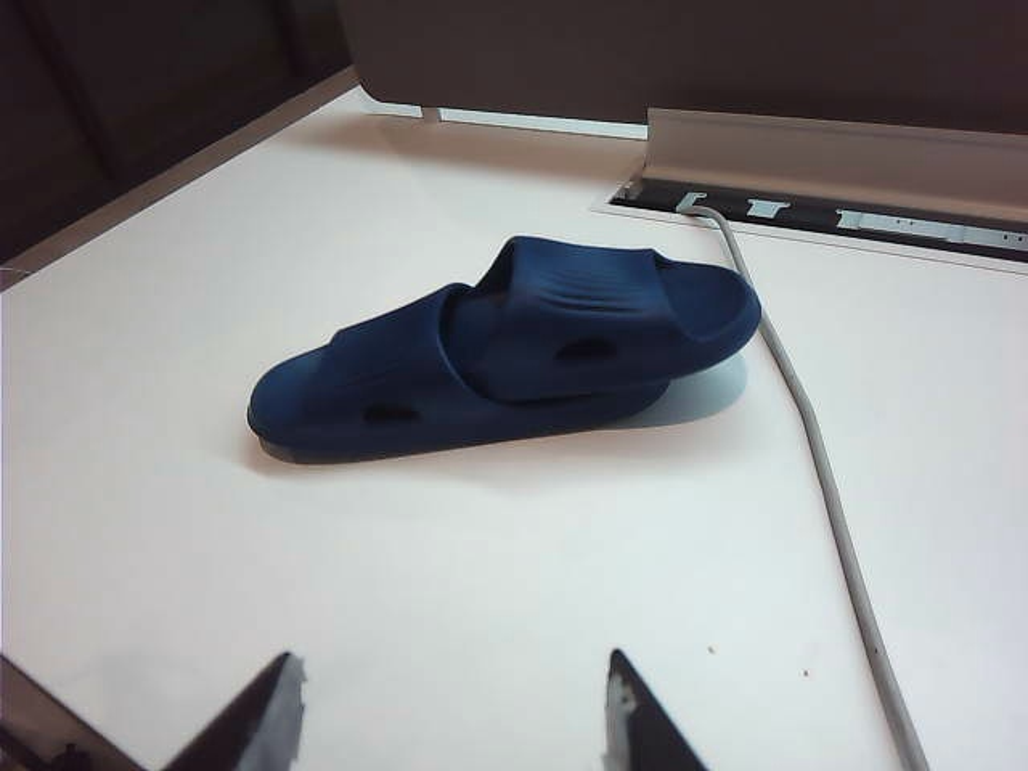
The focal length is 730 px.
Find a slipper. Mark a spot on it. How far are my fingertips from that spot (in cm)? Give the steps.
Where the fingertips would meet: at (455, 667), depth ≈ 9.6 cm
Slipper: at (566, 320), depth ≈ 41.2 cm
Ahead = object depth − fingertip depth = 41.2 − 9.6 = 31.6 cm
Right of the fingertips ≈ 3.3 cm
Down from the fingertips ≈ -7.3 cm
Total distance = √(ahead² + right² + down²) = √(31.6² + 3.3² + (-7.3)²) = 32.6 cm
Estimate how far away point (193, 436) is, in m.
0.525
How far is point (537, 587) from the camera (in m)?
0.388
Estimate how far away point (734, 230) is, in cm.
63.4
